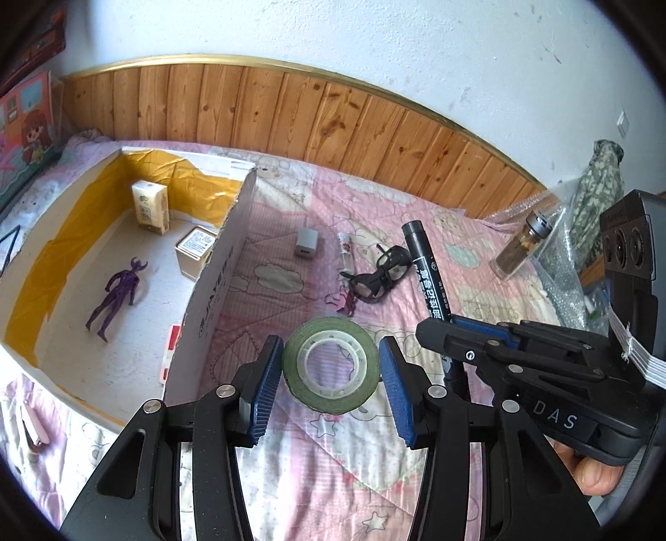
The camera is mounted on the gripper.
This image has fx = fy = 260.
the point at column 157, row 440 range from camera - 4.9 cm.
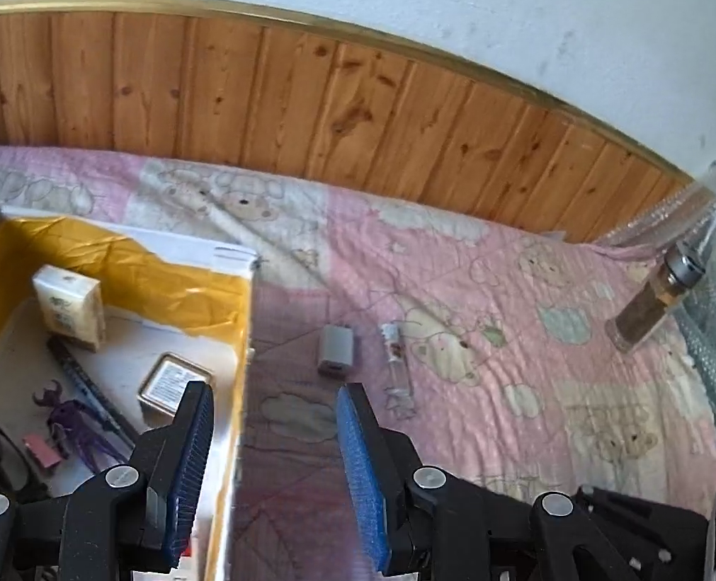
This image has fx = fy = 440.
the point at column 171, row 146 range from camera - 53.2 cm.
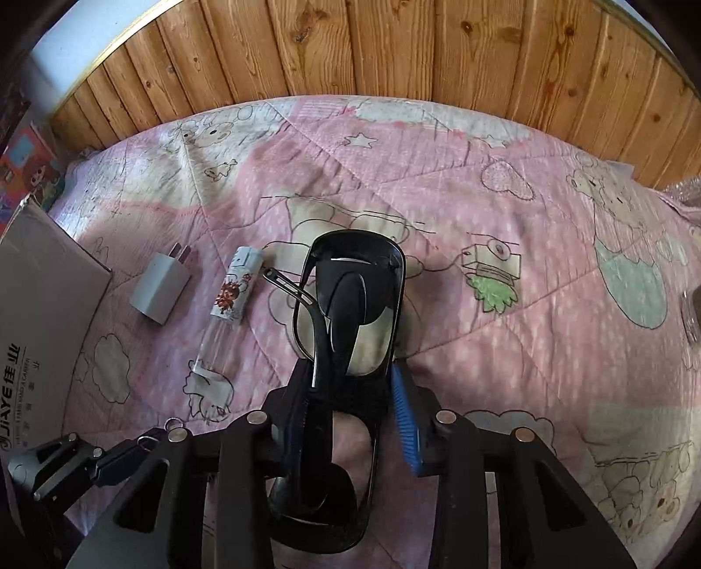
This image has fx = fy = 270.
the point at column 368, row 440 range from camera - 11.0 cm.
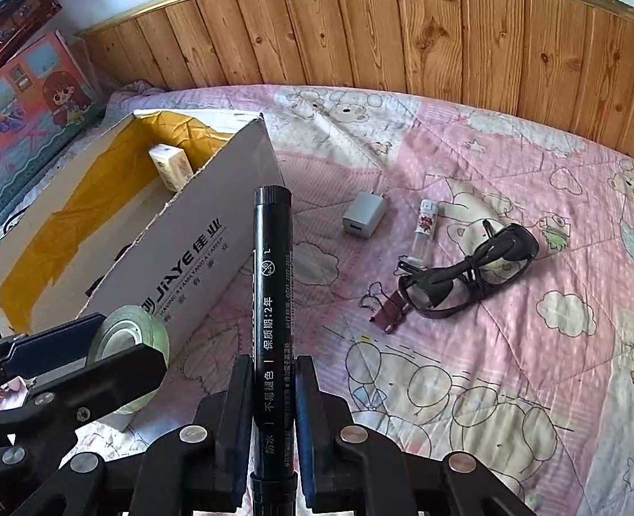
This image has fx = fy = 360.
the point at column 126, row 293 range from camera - 22.9 cm.
